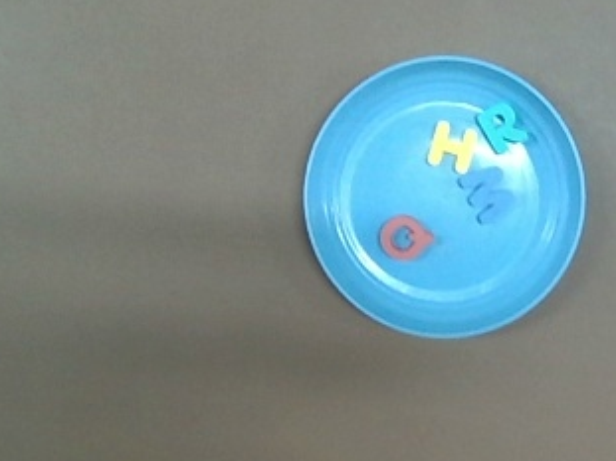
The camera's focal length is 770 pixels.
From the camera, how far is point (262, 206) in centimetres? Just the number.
58.0
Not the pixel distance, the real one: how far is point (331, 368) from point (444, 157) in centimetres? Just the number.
18.1
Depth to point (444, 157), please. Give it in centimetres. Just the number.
54.8
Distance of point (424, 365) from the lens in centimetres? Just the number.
57.0
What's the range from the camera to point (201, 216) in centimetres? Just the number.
58.9
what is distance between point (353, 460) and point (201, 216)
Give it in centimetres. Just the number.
21.9
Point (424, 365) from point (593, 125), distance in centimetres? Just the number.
21.6
